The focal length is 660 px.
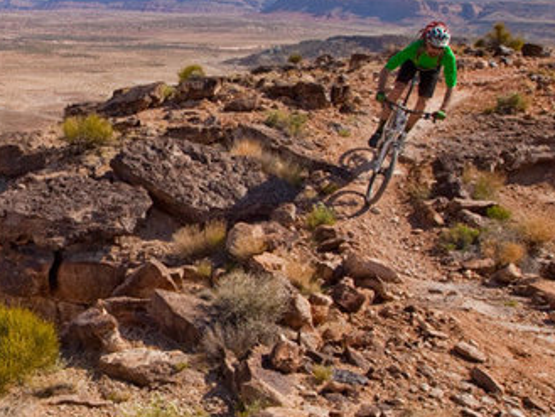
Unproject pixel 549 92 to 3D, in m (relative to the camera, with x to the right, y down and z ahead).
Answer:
(5.50, -2.33, 16.08)

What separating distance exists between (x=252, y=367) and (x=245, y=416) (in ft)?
2.42

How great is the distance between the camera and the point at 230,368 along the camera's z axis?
6.51 meters

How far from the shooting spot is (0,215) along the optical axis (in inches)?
390

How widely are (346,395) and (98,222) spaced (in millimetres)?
4988

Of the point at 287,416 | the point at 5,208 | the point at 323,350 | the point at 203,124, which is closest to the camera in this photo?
the point at 287,416

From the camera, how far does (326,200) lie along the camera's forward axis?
10.5 meters

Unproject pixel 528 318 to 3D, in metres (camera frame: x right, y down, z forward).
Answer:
(2.69, 1.26, 8.02)

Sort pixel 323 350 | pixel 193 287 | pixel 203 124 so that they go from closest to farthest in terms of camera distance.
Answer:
pixel 323 350 < pixel 193 287 < pixel 203 124

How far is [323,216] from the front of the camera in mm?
9709

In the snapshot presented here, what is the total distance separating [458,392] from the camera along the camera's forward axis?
6370 mm

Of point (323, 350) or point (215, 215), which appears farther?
point (215, 215)

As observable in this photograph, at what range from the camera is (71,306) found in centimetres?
948

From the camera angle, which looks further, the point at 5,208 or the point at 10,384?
the point at 5,208

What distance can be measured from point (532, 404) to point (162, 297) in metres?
3.91

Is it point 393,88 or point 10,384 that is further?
point 393,88

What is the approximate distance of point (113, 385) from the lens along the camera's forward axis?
21.0ft

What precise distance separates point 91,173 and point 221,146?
2.39 metres

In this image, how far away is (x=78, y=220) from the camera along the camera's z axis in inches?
381

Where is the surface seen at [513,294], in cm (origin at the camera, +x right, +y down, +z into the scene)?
(270, 107, 858)

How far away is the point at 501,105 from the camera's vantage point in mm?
14519

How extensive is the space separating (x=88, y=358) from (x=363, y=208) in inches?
195

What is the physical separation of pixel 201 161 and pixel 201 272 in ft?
9.65
